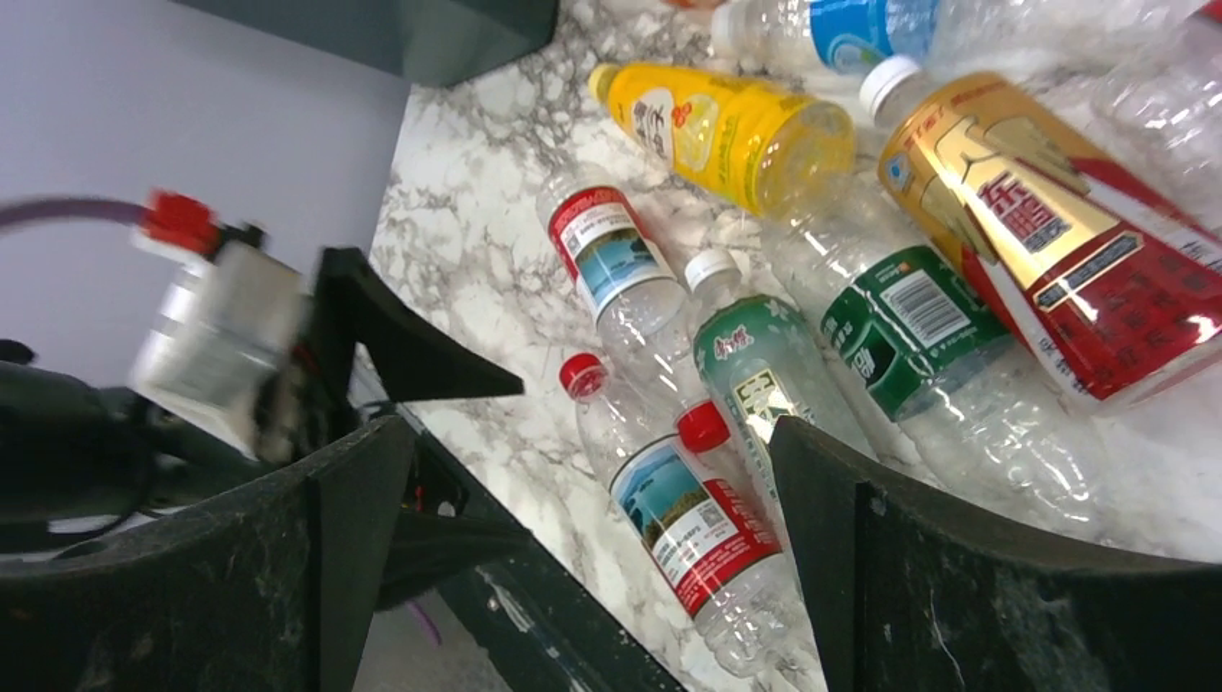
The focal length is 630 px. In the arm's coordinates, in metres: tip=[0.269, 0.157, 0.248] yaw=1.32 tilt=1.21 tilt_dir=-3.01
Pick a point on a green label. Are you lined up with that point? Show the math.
Green label: pixel (910, 320)
Spot straight below the gripper: (925, 442)
Offset right in the image ≈ 0.019 m, ignoring height (the point only appears left of the landing spot because of the viewpoint)
Offset up in the image ≈ 0.050 m
Image right, in the arm's axes = (cos(yaw), sin(yaw)) = (cos(1.32), sin(1.32)) = (0.248, 0.969)
Image up, in the arm's axes = (-sin(yaw), cos(yaw)) = (-0.969, 0.248)
Move = offset right * image right + offset up * image up = 0.019 * (0.248, 0.969) + 0.050 * (-0.969, 0.248) = (-0.044, 0.031) m
New position = tip + move = (0.269, 0.157) + (-0.044, 0.031) = (0.225, 0.188) m
Length of the move = sqrt((-0.044)^2 + 0.031^2) = 0.054 m
Lined up (within 0.02 m)? 0.054 >= 0.02, so no
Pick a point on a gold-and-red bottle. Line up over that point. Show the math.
Gold-and-red bottle: pixel (1084, 258)
Spot straight below the gripper: (925, 442)
Offset right in the image ≈ 0.082 m
Offset up in the image ≈ 0.061 m
Image right, in the arm's axes = (cos(yaw), sin(yaw)) = (cos(1.32), sin(1.32)) = (0.248, 0.969)
Image up, in the arm's axes = (-sin(yaw), cos(yaw)) = (-0.969, 0.248)
Move = offset right * image right + offset up * image up = 0.082 * (0.248, 0.969) + 0.061 * (-0.969, 0.248) = (-0.039, 0.095) m
New position = tip + move = (0.269, 0.157) + (-0.039, 0.095) = (0.230, 0.252) m
Length of the move = sqrt((-0.039)^2 + 0.095^2) = 0.103 m
Lined up before the move (within 0.02 m)? 0.103 >= 0.02, so no
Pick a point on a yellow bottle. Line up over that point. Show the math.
Yellow bottle: pixel (748, 137)
Spot straight below the gripper: (925, 442)
Offset right in the image ≈ -0.047 m
Offset up in the image ≈ 0.154 m
Image right, in the arm's axes = (cos(yaw), sin(yaw)) = (cos(1.32), sin(1.32)) = (0.248, 0.969)
Image up, in the arm's axes = (-sin(yaw), cos(yaw)) = (-0.969, 0.248)
Move = offset right * image right + offset up * image up = -0.047 * (0.248, 0.969) + 0.154 * (-0.969, 0.248) = (-0.161, -0.007) m
New position = tip + move = (0.269, 0.157) + (-0.161, -0.007) = (0.108, 0.150) m
Length of the move = sqrt((-0.161)^2 + (-0.007)^2) = 0.161 m
Lined up before the move (within 0.02 m)? 0.161 >= 0.02, so no
